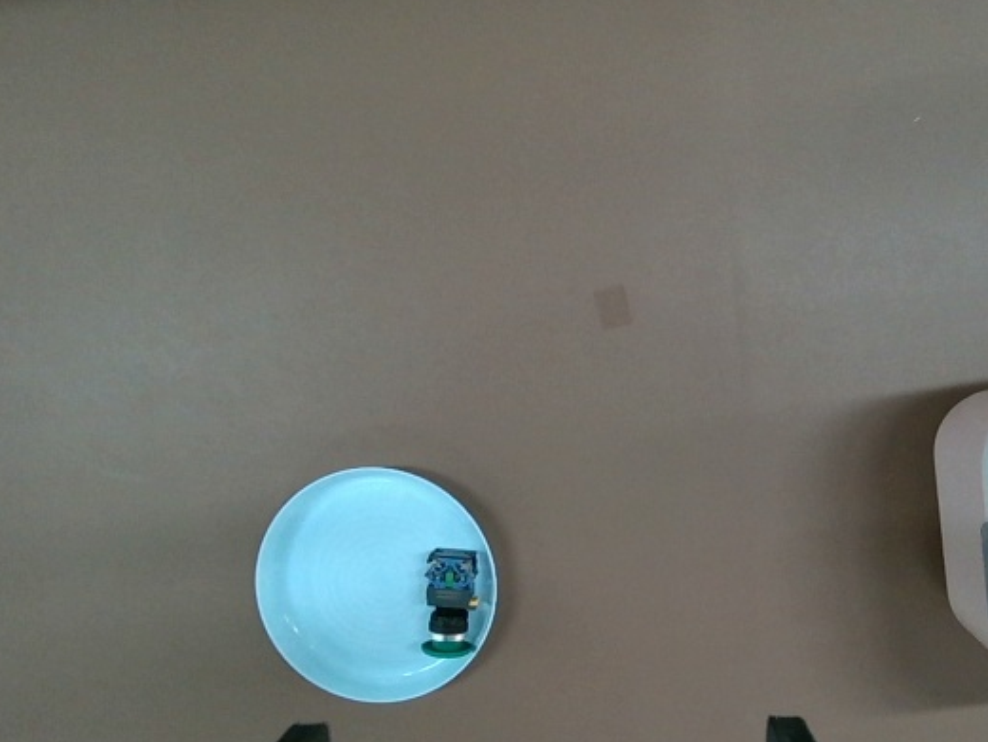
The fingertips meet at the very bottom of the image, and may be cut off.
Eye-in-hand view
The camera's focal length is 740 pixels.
Operator: Quick one: depth of the light blue plate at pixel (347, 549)? Reply in plain English.
Robot: Close to 57.3 cm.
Operator: From the wrist camera, does the light blue plate show up left or right of the gripper? Reply in plain English.
Robot: I'm going with left.
